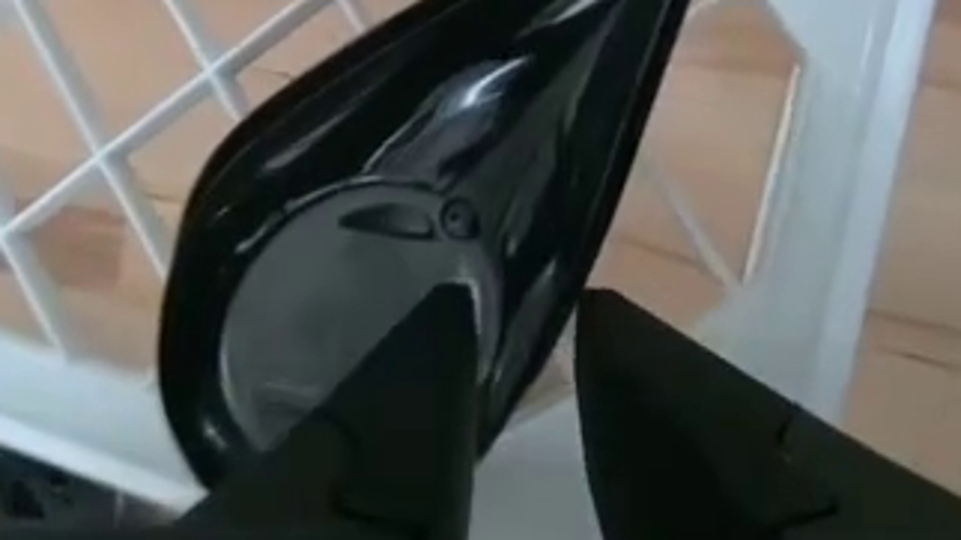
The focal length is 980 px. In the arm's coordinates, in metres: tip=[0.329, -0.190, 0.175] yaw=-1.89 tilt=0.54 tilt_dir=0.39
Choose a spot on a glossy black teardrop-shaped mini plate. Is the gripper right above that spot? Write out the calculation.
Glossy black teardrop-shaped mini plate: pixel (434, 186)
Where the gripper would land: (544, 318)
Gap right in the picture ~ -0.012 m
Gap up in the picture ~ 0.015 m
Picture right, in the arm's axes = (cos(yaw), sin(yaw)) = (cos(-1.89), sin(-1.89)) = (-0.314, -0.949)
Picture up, in the arm's axes = (-sin(yaw), cos(yaw)) = (0.949, -0.314)
Move = gap right * picture right + gap up * picture up = -0.012 * (-0.314, -0.949) + 0.015 * (0.949, -0.314) = (0.018, 0.007) m
Target = tip + move = (0.329, -0.190) + (0.018, 0.007) = (0.347, -0.183) m
Distance to move = sqrt(0.018**2 + 0.007**2) = 0.019 m
Lined up (within 0.02 m)? 0.019 < 0.02, so yes
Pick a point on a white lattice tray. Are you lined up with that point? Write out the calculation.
White lattice tray: pixel (881, 7)
Where the gripper would land: (544, 318)
Gap right in the picture ~ 0.039 m
Gap up in the picture ~ 0.039 m
Picture right, in the arm's axes = (cos(yaw), sin(yaw)) = (cos(-1.89), sin(-1.89)) = (-0.314, -0.949)
Picture up, in the arm's axes = (-sin(yaw), cos(yaw)) = (0.949, -0.314)
Move = gap right * picture right + gap up * picture up = 0.039 * (-0.314, -0.949) + 0.039 * (0.949, -0.314) = (0.025, -0.049) m
Target = tip + move = (0.329, -0.190) + (0.025, -0.049) = (0.354, -0.239) m
Distance to move = sqrt(0.025**2 + (-0.049)**2) = 0.055 m
Lined up (within 0.02 m)? 0.055 >= 0.02, so no
